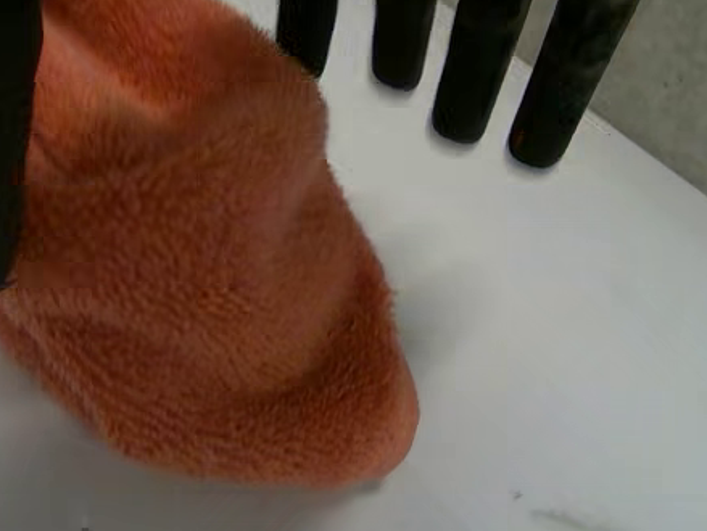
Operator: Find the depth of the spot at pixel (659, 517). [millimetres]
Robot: 206 millimetres.
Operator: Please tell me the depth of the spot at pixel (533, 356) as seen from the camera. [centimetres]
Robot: 24 centimetres.
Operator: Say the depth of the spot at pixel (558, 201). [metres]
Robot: 0.37 metres.
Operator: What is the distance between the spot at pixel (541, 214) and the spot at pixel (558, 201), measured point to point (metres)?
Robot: 0.03 metres.
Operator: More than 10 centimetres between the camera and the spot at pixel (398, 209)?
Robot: Yes.
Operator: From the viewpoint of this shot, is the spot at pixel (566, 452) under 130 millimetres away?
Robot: No.
